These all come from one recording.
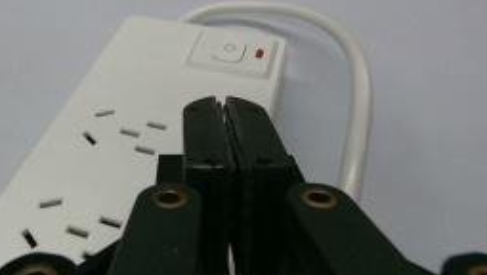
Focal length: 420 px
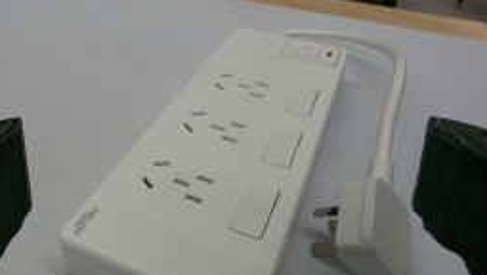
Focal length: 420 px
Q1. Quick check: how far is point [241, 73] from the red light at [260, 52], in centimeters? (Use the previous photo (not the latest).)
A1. 1.6 centimetres

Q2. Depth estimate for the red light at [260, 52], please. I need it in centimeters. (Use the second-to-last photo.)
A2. 19.0 centimetres

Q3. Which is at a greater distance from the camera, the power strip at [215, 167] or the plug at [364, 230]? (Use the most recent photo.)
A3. The power strip

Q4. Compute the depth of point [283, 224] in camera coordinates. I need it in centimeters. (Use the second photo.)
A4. 17.9 centimetres

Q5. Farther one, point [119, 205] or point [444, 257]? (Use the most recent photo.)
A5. Point [444, 257]

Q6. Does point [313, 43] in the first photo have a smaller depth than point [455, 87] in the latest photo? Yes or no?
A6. Yes

